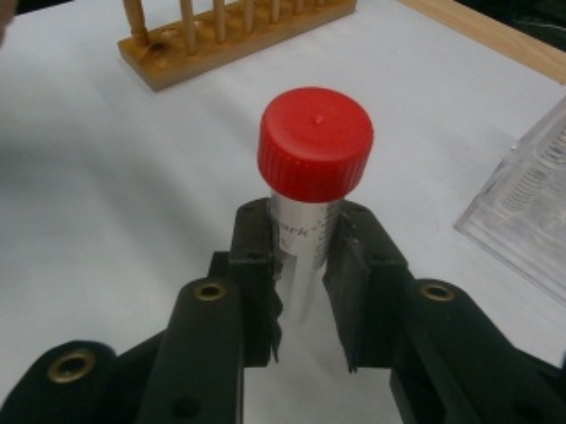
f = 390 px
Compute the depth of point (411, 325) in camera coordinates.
Approximately 0.067 m.
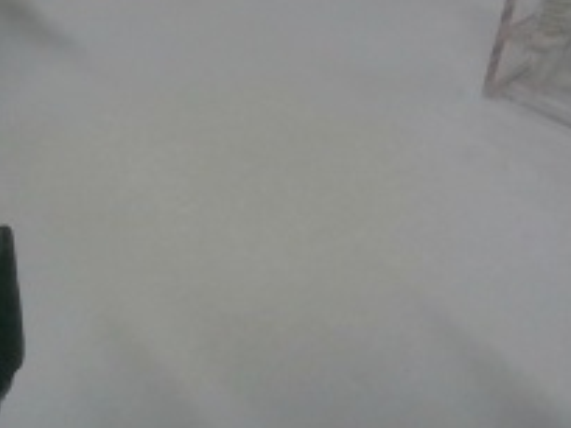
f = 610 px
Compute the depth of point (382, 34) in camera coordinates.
Approximately 0.326 m.
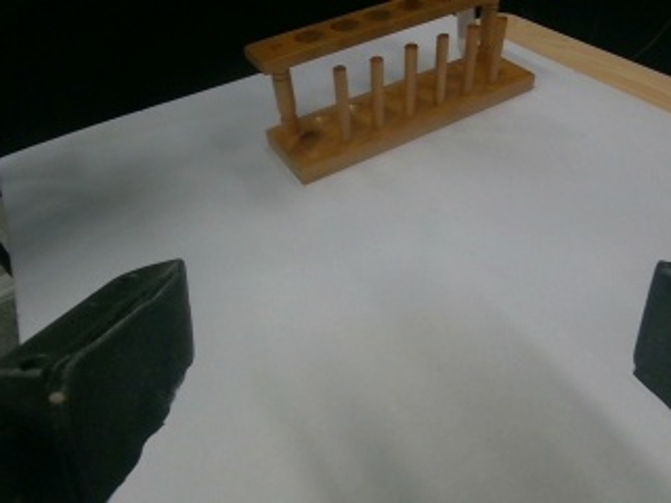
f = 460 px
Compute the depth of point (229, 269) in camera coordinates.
Approximately 0.299 m.
